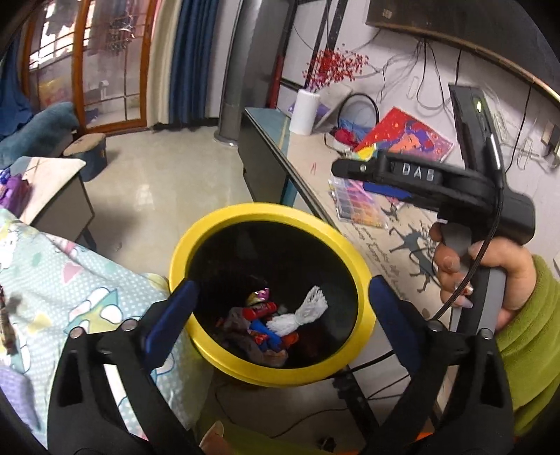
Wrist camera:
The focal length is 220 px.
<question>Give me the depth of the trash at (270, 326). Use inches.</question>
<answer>About 15.6 inches.</answer>
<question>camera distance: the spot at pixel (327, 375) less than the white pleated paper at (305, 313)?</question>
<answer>Yes.</answer>
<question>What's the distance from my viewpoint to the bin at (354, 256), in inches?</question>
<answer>About 12.5 inches.</answer>
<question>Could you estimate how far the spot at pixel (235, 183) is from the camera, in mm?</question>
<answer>About 1253 millimeters.</answer>
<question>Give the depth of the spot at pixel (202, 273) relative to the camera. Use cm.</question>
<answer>About 29.2 centimeters.</answer>
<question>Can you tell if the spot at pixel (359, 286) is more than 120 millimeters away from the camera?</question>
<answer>Yes.</answer>
